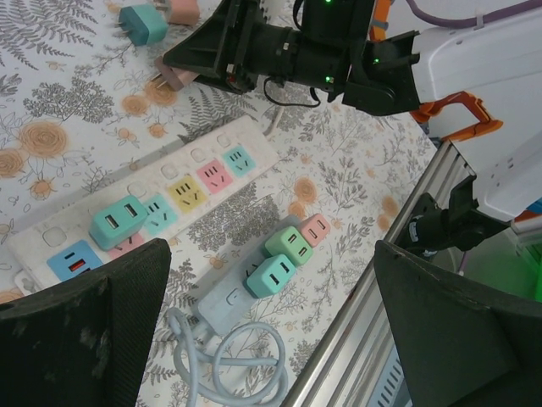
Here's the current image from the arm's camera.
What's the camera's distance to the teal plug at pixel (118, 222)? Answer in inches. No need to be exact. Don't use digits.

Eleven inches

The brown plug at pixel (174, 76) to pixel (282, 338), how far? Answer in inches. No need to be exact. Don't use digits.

Fourteen inches

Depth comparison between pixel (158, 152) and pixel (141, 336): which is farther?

Pixel (158, 152)

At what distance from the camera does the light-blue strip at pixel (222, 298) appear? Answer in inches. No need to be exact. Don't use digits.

Fourteen inches

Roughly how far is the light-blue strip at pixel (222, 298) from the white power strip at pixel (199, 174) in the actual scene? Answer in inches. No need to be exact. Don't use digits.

Six inches

